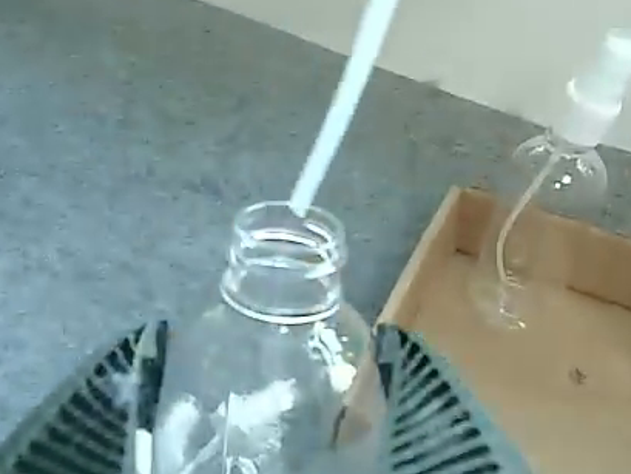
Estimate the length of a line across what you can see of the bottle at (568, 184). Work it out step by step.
Real span: about 4.0 cm
Endpoints: (511, 158), (602, 200)
Apparent span = sqrt((602 - 511)^2 + (200 - 158)^2) = 100 px
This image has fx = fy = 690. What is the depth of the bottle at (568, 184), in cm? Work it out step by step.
Depth = focal length * real span / apparent span = 690 * 4.0 / 100 = 27.6 cm
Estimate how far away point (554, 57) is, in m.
0.462
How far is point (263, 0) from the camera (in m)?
0.590
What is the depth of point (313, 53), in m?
0.559
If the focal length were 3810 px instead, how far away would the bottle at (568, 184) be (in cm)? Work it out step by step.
Depth = focal length * real span / apparent span = 3810 * 4.0 / 100 = 152.4 cm
